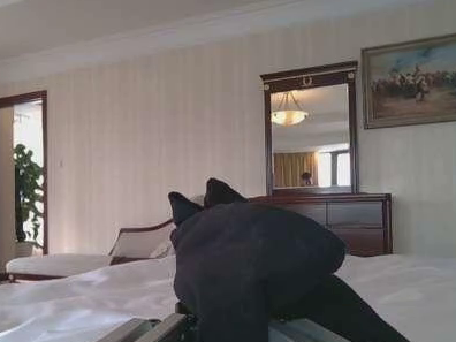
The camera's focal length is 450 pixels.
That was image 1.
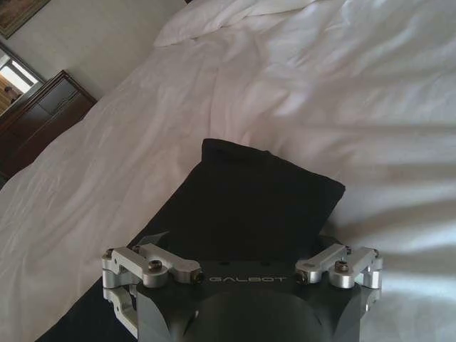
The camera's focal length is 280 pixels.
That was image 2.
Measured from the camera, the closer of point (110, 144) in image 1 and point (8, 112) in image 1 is point (110, 144) in image 1.
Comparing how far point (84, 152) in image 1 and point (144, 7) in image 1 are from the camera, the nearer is point (144, 7) in image 1.
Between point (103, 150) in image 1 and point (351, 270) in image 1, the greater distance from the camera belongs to point (103, 150) in image 1.
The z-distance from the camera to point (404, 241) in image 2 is 0.16 metres.
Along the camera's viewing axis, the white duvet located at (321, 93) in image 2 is 0.31 metres out.
